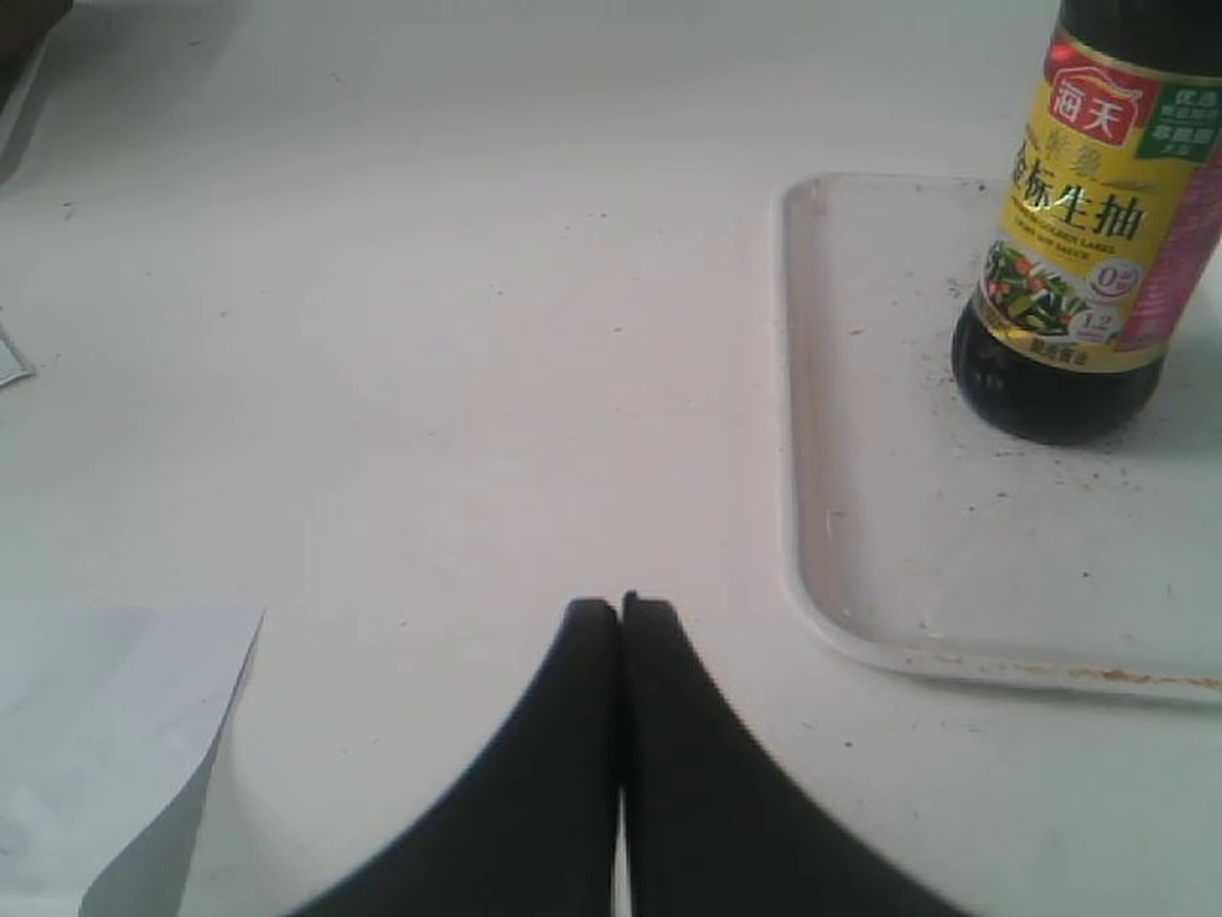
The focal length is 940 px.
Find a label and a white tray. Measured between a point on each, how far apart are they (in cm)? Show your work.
Label: pixel (1110, 234), depth: about 26.3 cm
White tray: pixel (965, 553), depth: about 29.1 cm
Difference in the image plane: about 9.7 cm
Depth difference = 29.1 - 26.3 = 2.8 cm
Straight-line distance = sqrt(difference in the image plane^2 + depth difference^2) = sqrt(9.7^2 + 2.8^2) = 10.1 cm
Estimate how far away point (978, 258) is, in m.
0.403
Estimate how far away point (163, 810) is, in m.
0.235
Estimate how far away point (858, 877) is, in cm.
6.5
